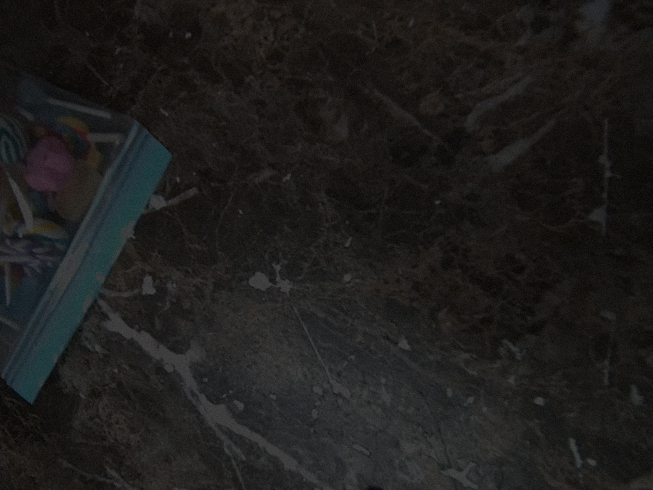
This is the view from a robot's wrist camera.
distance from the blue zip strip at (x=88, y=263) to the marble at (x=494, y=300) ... 20 centimeters
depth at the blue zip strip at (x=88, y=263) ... 21 centimeters
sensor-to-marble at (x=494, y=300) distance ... 15 centimeters
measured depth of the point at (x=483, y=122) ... 15 centimeters
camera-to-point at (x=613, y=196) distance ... 13 centimeters
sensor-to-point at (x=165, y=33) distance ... 19 centimeters
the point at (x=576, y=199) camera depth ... 14 centimeters
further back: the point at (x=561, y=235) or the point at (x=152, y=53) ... the point at (x=152, y=53)
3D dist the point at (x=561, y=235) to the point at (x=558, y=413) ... 6 centimeters
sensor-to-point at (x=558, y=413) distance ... 14 centimeters
